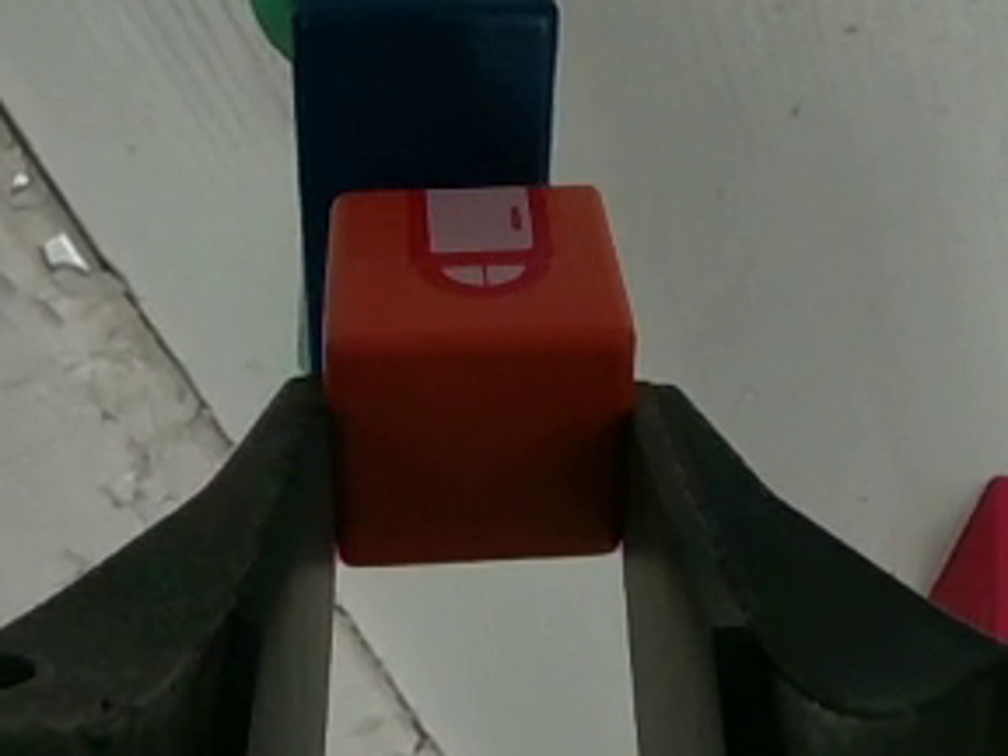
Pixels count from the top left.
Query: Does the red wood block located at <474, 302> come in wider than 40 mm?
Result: No
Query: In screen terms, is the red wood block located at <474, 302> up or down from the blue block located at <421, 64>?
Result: Down
